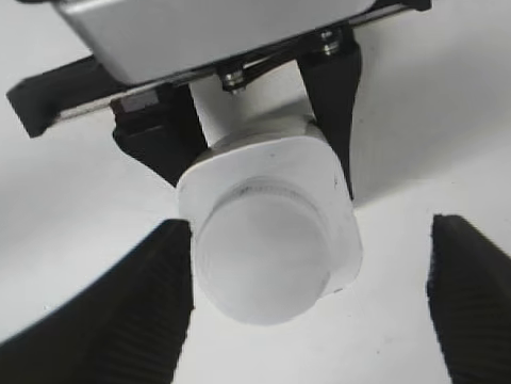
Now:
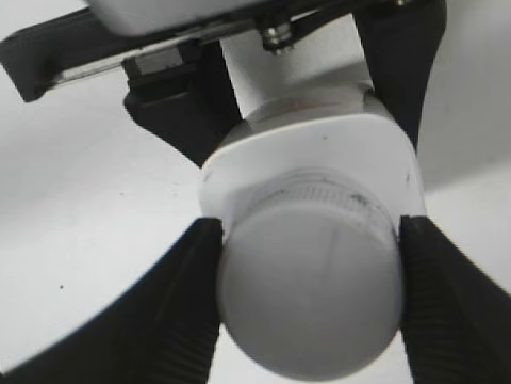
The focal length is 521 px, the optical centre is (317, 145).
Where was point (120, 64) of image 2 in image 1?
[108, 104]
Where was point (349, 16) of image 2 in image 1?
[293, 64]
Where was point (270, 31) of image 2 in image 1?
[228, 76]
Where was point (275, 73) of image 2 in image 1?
[234, 111]
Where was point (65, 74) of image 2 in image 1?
[63, 114]
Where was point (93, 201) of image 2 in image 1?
[75, 228]
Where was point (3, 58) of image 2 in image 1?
[15, 102]
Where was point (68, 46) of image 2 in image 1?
[68, 92]
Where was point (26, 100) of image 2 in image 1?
[31, 136]
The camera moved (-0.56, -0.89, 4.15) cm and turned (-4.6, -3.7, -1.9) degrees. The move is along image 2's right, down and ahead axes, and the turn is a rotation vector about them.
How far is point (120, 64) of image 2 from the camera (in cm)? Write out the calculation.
Same point in image 1: (108, 104)
Lens distortion: small
Without the rotation = (108, 104) rotated by (4.6, 3.7, 1.9) degrees = (146, 57)
Parallax in x = 146 − 120 = 26 px
Pixels from centre = 146 − 317 = -171 px
Depth = (focal length × move right − pixels from centre × move ahead) ÷ parallax = (521 × (-0.56) − (-171) × 4.15) ÷ 26 = (-291.76 − (-709.65)) ÷ 26 = 417.89 ÷ 26 = 16.1 cm
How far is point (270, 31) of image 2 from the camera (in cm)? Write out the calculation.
Same point in image 1: (228, 76)
Lens distortion: small
Without the rotation = (228, 76) rotated by (4.6, 3.7, 1.9) degrees = (264, 31)
Parallax in x = 264 − 270 = -6 px, too small to triangulate
Depth by eye ≈ 12.6 cm
